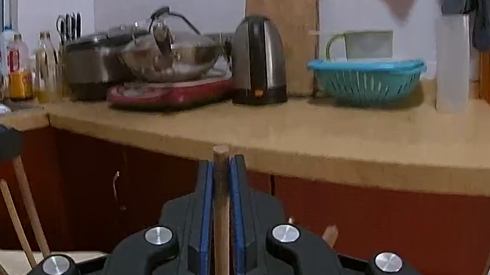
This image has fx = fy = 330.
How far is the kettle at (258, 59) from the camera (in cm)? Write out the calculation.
True size ≈ 13.6 cm
Endpoints: (232, 60), (284, 59)
Size in pixels = √((284 − 232)² + (60 − 59)²) = 52 px
Distance = focal length × true size ÷ size in pixels = 330 × 13.6 ÷ 52 = 86.3 cm
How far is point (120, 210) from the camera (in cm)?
76.2
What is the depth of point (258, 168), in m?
0.50
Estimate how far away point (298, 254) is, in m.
0.07
